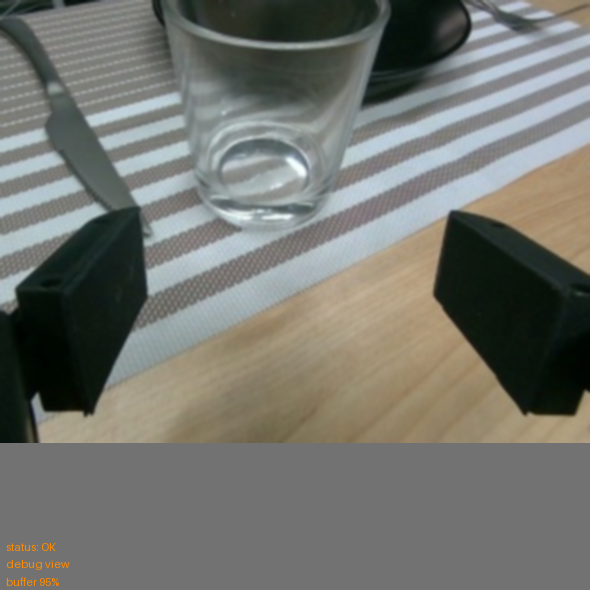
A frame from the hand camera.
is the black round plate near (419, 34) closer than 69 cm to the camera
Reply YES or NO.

YES.

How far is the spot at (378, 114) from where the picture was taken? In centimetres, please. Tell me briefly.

I'd estimate 24.2 cm.

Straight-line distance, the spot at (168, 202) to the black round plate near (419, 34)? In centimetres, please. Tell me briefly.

Around 21.1 cm.

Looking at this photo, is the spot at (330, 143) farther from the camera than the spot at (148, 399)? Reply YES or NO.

YES.

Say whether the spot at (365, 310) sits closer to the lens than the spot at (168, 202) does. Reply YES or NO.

YES.

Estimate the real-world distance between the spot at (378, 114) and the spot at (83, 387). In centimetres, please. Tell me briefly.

Approximately 21.5 cm.

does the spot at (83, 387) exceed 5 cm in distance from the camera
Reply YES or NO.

YES.

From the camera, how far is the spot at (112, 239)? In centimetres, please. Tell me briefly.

It's roughly 7.9 cm from the lens.

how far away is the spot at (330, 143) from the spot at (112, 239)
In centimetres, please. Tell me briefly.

Somewhere around 9.0 cm.

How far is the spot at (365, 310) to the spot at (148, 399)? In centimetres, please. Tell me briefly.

Close to 8.4 cm.

